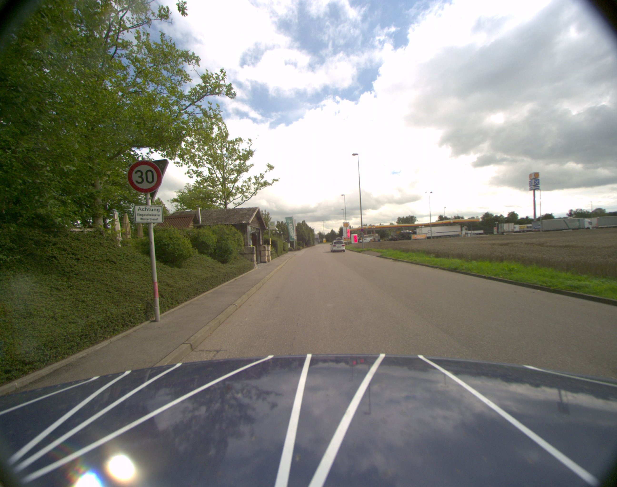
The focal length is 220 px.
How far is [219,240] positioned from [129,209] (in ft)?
59.6

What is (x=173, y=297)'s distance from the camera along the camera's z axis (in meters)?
4.77

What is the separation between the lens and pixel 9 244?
355cm

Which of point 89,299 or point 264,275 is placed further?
point 264,275

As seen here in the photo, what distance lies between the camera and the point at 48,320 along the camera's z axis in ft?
9.55

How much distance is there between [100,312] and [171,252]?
2638mm

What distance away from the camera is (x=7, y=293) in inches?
118

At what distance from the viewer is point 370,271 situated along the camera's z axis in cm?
1121

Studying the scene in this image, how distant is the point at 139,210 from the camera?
2292cm

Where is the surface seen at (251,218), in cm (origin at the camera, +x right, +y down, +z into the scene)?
(-336, -161, 1264)

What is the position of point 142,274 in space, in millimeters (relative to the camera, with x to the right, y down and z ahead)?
(-3829, 660, 4961)

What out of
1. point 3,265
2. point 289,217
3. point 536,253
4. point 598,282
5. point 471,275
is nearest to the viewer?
point 3,265

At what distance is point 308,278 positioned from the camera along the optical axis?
1009cm

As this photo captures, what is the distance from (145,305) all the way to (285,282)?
5.54 metres

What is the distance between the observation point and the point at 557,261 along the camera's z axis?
744 centimetres

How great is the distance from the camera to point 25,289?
10.5 feet

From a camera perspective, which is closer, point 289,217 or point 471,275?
point 471,275

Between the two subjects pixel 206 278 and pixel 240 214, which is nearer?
pixel 206 278

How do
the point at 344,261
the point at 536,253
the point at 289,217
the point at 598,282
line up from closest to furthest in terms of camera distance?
the point at 598,282 < the point at 536,253 < the point at 344,261 < the point at 289,217

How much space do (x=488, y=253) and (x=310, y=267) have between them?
364 inches

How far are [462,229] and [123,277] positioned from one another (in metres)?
83.4

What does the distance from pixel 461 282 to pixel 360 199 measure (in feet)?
67.2

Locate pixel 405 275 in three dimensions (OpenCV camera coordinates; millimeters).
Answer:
(4232, 1298, 9581)
